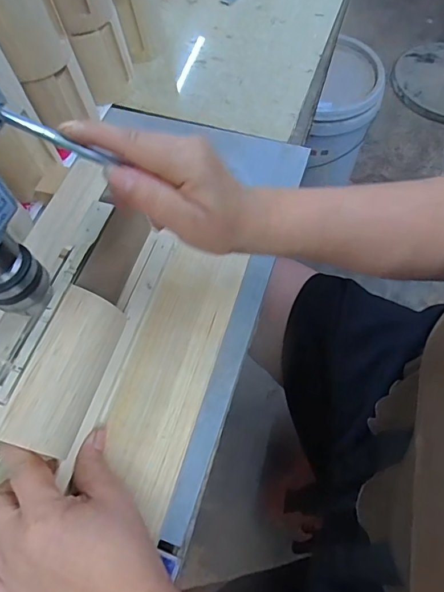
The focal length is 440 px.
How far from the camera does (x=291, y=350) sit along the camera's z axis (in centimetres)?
52.0

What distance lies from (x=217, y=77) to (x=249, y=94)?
0.056 metres

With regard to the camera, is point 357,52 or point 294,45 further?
point 357,52

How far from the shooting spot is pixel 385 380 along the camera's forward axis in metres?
0.443

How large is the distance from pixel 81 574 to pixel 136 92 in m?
0.493

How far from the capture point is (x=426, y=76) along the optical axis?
141.1 centimetres

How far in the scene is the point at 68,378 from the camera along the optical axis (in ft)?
0.990

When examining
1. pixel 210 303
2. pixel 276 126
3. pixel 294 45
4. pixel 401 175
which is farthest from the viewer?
pixel 401 175

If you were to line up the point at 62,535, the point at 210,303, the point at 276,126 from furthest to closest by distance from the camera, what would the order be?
the point at 276,126
the point at 210,303
the point at 62,535

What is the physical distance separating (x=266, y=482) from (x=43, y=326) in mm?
805

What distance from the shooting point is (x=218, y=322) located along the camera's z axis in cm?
38.8

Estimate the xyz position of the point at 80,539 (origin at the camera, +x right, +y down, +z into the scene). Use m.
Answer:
(-0.077, 0.133, 0.280)

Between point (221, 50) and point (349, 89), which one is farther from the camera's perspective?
point (349, 89)

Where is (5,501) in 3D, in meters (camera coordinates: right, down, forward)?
(-0.129, 0.121, 0.303)

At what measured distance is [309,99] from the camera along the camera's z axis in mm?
548

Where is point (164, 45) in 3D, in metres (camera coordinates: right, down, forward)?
(-0.079, -0.347, 0.578)

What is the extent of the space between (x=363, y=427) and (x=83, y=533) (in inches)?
9.86

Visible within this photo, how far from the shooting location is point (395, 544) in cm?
31.8

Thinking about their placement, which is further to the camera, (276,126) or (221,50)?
(221,50)

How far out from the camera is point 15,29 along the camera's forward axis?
0.387m

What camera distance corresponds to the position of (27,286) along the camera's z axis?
26.6cm

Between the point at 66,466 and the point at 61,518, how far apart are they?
53 millimetres

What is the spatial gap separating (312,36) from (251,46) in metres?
0.092
